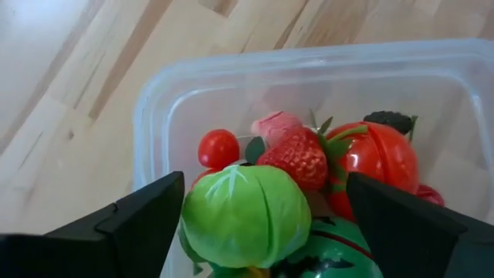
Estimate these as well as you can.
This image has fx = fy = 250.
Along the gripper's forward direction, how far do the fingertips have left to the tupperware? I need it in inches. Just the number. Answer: 3.3
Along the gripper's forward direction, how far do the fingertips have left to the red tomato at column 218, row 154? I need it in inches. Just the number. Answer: 1.4
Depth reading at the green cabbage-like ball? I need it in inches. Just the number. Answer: 3.6
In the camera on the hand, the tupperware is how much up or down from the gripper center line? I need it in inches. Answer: 1.4 up
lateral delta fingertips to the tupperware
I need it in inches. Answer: 4.6 right
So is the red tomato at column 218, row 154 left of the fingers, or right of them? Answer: left
